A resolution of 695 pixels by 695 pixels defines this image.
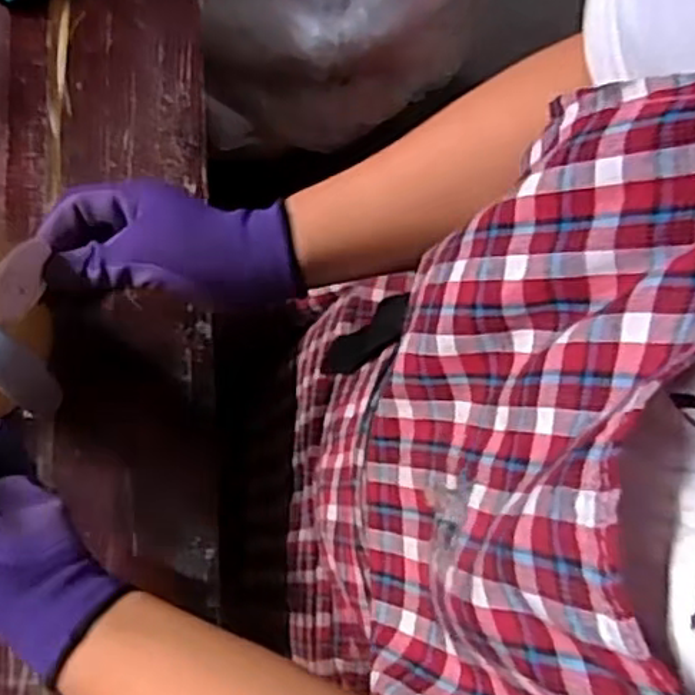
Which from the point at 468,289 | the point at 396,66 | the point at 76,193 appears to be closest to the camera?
the point at 468,289

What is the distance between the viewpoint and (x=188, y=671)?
0.36 meters

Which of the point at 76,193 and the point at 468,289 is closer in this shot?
the point at 468,289

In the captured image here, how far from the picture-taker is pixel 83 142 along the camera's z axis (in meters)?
0.63

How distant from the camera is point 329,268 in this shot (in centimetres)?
45.4

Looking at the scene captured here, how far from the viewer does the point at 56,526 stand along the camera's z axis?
16.78 inches

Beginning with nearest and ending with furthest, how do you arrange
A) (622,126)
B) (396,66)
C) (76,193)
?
(622,126)
(76,193)
(396,66)

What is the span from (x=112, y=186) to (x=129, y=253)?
0.151ft

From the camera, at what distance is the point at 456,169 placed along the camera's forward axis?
437 millimetres

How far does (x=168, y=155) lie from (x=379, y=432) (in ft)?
1.21

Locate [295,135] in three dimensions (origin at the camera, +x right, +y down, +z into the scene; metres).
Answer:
(-0.070, -0.270, 0.995)

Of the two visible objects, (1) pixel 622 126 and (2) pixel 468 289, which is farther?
(2) pixel 468 289

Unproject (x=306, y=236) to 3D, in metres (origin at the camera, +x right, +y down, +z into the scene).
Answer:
(-0.025, -0.063, 0.445)

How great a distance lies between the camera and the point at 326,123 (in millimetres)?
1010

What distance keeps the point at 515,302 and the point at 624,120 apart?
71mm

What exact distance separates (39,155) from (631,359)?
20.67 inches

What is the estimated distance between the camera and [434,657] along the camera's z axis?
1.135ft

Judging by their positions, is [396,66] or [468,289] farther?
[396,66]

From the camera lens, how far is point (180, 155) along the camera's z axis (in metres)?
0.65

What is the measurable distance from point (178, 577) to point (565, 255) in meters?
0.40

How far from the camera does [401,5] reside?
2.709 feet

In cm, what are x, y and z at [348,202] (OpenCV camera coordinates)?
(-0.3, -8.1, 44.3)

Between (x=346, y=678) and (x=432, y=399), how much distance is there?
261mm
